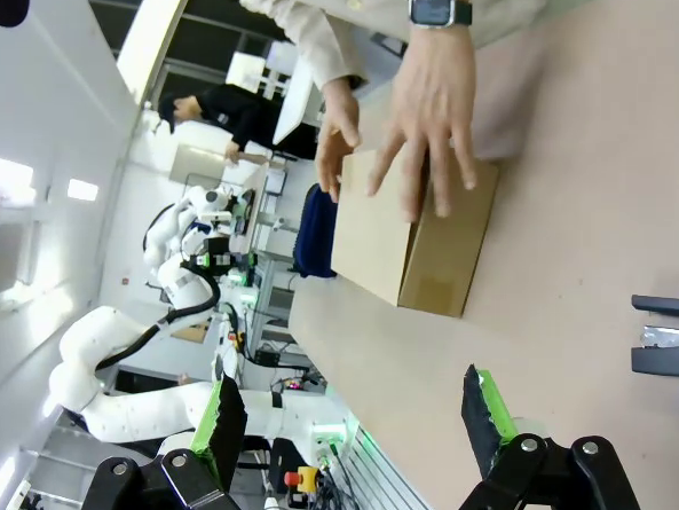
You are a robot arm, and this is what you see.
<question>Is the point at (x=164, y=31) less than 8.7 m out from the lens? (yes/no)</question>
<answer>yes</answer>
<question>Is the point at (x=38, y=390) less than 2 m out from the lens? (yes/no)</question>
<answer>no</answer>
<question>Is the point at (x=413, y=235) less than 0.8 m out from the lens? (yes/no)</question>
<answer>yes</answer>
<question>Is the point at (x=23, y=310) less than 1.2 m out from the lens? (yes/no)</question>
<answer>no</answer>
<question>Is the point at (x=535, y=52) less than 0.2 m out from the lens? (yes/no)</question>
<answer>no</answer>
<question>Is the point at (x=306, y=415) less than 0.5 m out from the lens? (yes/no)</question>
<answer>no</answer>
